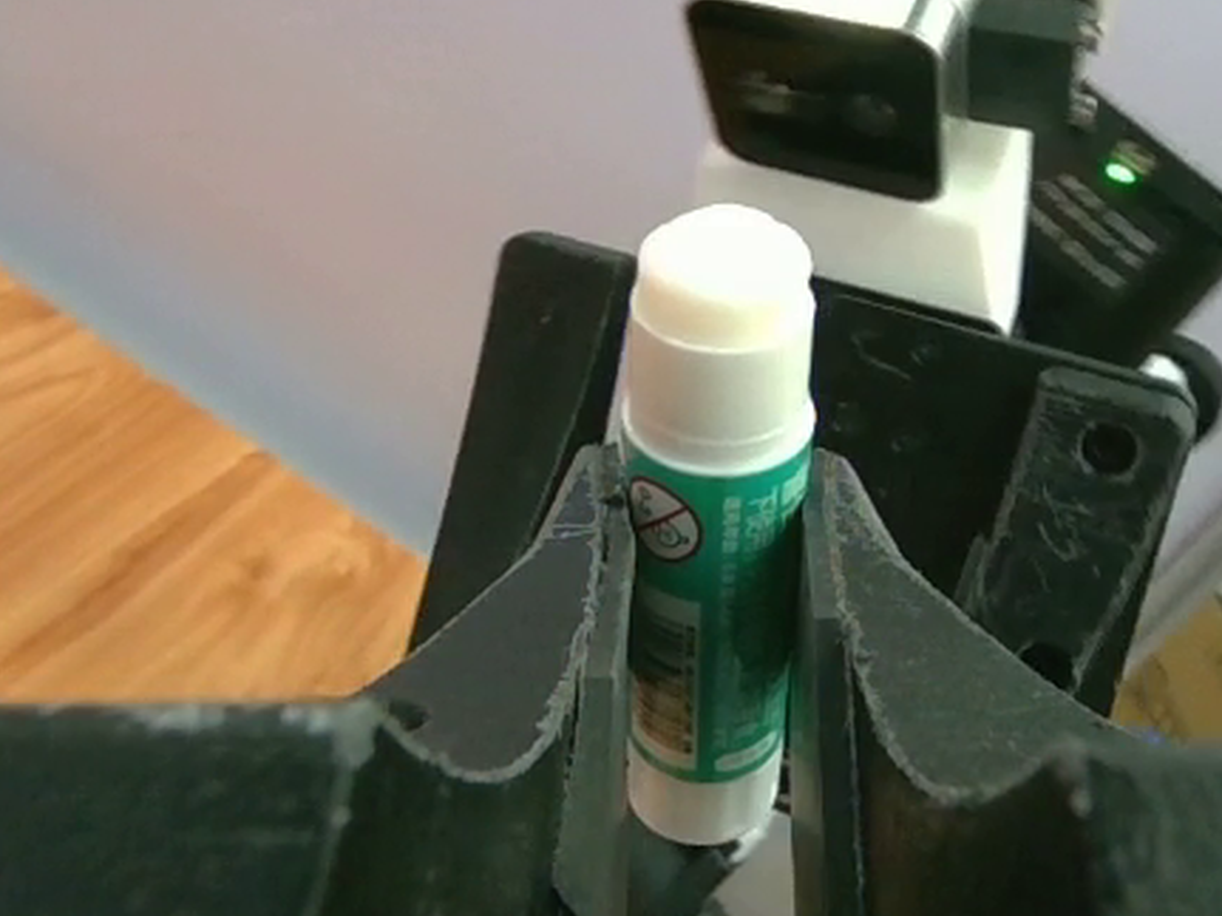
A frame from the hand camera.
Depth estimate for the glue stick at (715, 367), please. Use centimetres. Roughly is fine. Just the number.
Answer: 11
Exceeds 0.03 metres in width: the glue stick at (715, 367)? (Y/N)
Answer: N
